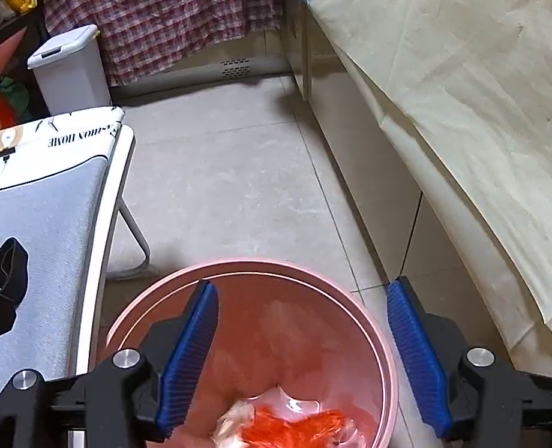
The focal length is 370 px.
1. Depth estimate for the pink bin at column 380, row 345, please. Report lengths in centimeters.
27.9
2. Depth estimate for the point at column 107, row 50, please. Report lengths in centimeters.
103.0
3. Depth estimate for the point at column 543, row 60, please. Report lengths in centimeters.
10.6
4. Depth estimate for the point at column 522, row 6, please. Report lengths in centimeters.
10.8
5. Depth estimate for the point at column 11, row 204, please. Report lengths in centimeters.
39.0
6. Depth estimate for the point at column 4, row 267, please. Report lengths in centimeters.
28.8
